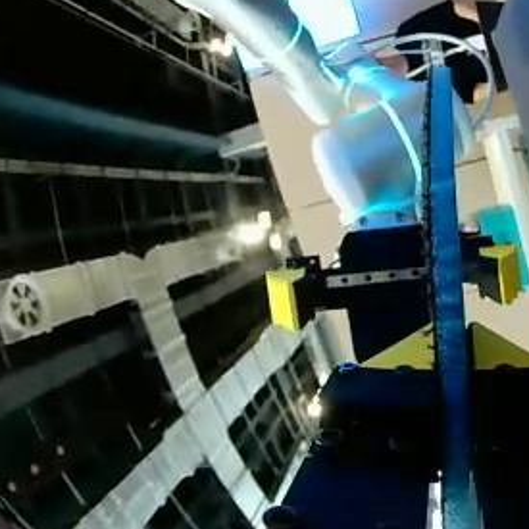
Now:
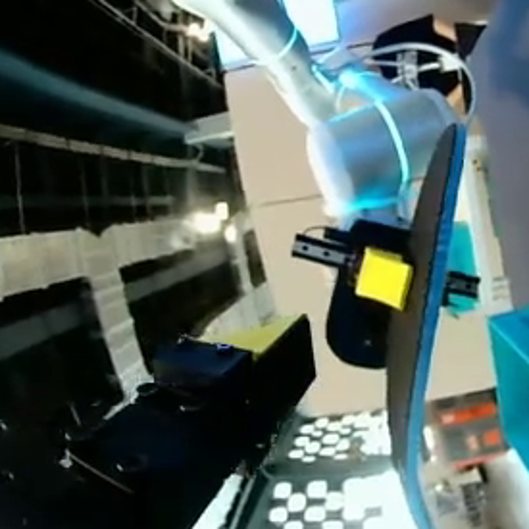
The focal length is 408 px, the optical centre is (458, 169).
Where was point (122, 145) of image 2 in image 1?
[157, 166]
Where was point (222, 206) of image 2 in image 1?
[264, 215]
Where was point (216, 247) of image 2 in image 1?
[262, 256]
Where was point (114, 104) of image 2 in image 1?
[144, 128]
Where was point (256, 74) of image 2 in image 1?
[282, 78]
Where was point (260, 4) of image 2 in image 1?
out of view
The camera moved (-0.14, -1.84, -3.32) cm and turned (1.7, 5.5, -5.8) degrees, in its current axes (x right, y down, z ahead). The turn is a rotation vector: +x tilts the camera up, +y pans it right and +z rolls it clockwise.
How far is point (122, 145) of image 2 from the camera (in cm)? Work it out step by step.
Match in image 1: (157, 166)
Lens distortion: too large to triangulate
Estimated depth ≈ 411.8 cm
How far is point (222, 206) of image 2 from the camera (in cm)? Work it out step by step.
Match in image 1: (264, 215)
Lens distortion: too large to triangulate
Estimated depth ≈ 619.9 cm
